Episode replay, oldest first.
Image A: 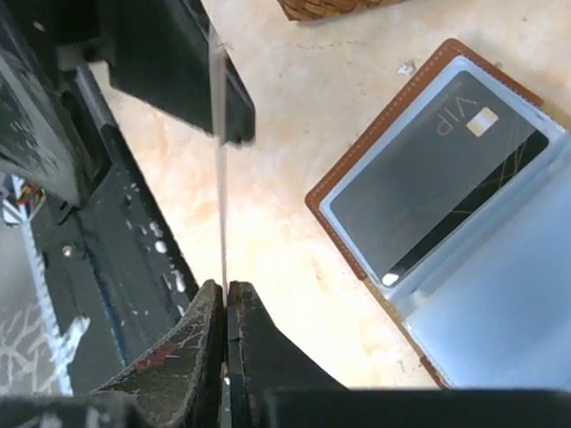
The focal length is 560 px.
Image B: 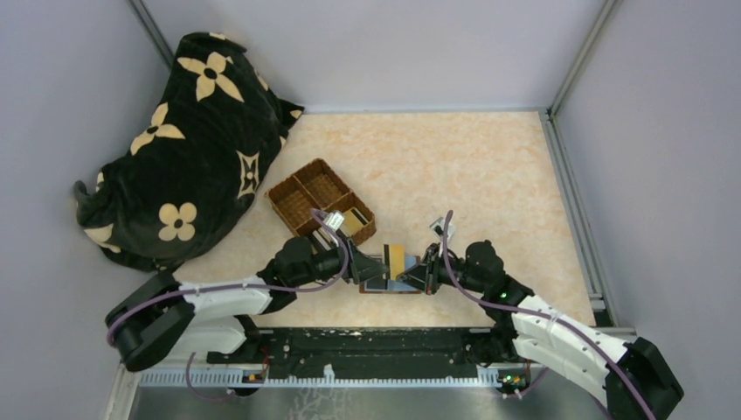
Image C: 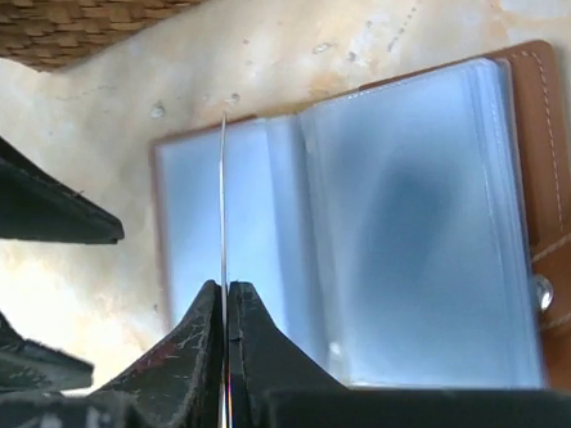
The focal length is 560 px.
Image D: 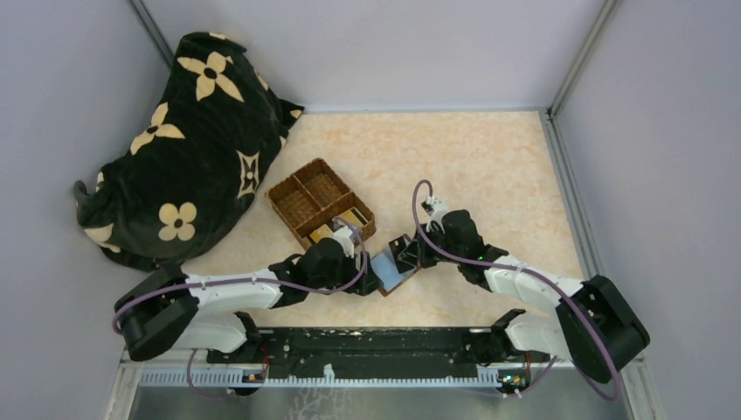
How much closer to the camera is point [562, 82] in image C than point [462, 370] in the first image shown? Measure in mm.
48 mm

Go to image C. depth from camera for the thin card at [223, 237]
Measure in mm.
215 mm

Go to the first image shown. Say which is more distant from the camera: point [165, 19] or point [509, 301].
point [509, 301]

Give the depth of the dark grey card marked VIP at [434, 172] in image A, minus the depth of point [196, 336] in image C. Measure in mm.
137 mm

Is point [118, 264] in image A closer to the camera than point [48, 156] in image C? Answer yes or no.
no

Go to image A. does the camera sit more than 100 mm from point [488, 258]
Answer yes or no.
yes

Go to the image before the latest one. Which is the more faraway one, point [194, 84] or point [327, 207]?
point [194, 84]

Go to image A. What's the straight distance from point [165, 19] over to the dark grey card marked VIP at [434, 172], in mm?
129 mm

